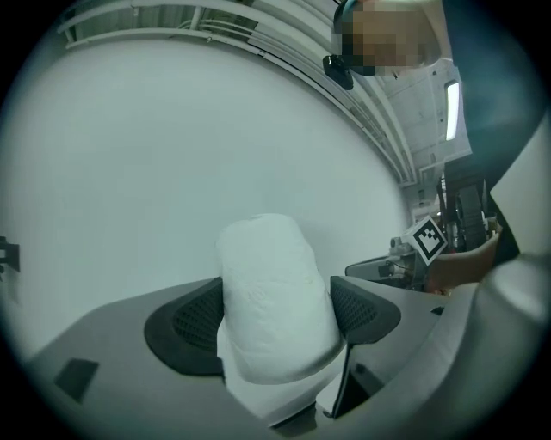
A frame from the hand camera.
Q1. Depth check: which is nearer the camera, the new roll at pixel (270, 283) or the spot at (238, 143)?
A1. the new roll at pixel (270, 283)

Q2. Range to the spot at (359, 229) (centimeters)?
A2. about 78.1 cm

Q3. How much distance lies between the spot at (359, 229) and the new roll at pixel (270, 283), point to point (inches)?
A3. about 35.3 in

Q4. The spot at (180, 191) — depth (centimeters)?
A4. about 30.6 cm

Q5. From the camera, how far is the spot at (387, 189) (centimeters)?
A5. about 142.9 cm

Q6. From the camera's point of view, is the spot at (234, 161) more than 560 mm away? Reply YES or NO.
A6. NO

